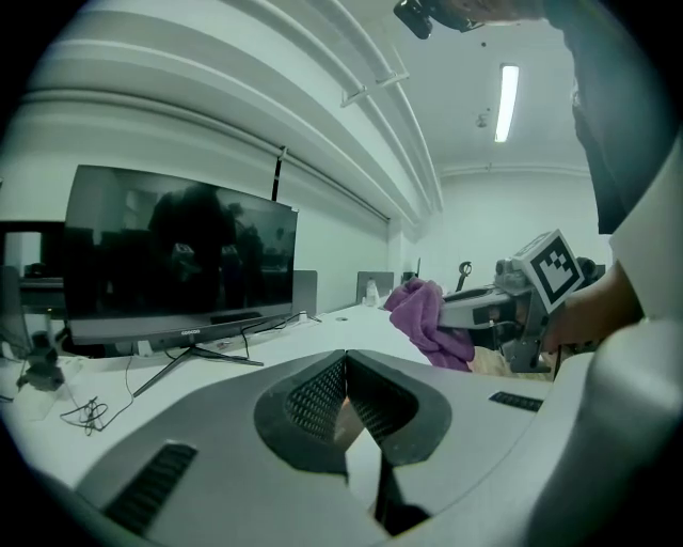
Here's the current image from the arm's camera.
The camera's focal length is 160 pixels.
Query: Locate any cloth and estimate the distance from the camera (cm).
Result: (424, 318), 17cm
